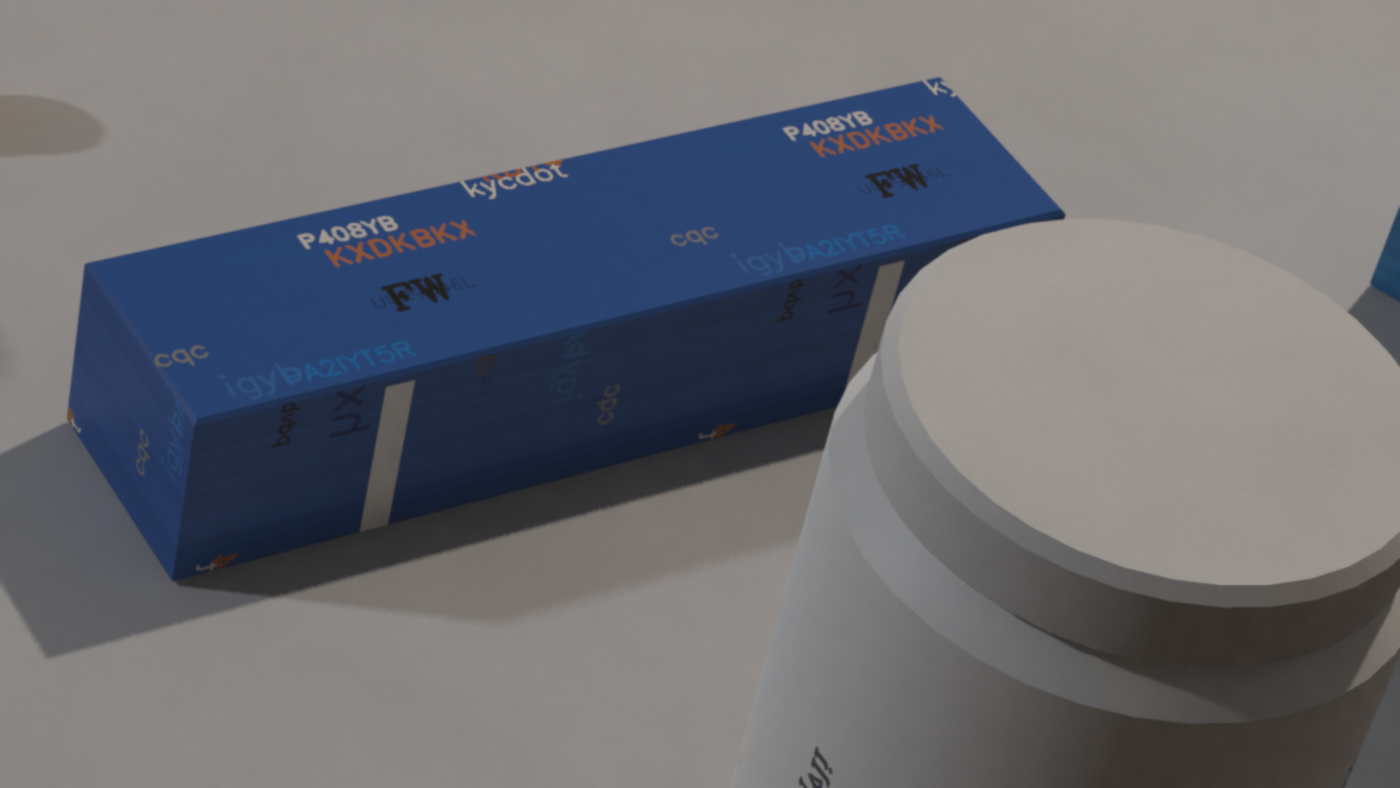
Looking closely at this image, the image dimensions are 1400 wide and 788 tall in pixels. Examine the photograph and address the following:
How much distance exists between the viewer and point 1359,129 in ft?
2.839

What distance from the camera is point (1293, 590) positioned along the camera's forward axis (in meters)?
0.521

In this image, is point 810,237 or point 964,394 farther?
point 810,237

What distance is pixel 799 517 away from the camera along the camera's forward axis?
739 millimetres

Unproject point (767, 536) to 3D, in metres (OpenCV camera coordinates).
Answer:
(0.012, 0.026, 0.733)

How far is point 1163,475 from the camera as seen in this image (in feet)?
1.747

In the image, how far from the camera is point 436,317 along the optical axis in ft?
2.306

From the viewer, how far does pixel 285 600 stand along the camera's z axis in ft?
2.290

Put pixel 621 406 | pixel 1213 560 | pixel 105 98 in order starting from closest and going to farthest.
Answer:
pixel 1213 560, pixel 621 406, pixel 105 98

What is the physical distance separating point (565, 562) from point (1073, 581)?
21.2 centimetres

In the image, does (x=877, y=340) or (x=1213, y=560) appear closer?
(x=1213, y=560)

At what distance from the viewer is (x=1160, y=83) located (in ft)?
2.836

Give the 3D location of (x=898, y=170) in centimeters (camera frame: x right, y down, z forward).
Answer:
(3.7, -4.2, 76.0)

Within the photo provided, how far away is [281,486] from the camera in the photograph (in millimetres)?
694

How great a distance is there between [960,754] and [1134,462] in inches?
1.79

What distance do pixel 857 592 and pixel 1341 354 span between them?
0.251ft

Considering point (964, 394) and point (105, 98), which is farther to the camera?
point (105, 98)

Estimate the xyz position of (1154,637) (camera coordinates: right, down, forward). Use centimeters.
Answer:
(5.9, 3.1, 52.1)

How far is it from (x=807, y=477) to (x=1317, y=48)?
0.661ft

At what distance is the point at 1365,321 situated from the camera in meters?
0.815

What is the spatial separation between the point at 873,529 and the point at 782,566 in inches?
7.39

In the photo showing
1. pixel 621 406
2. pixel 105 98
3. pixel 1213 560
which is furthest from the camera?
pixel 105 98

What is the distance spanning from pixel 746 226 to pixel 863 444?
19.2 centimetres
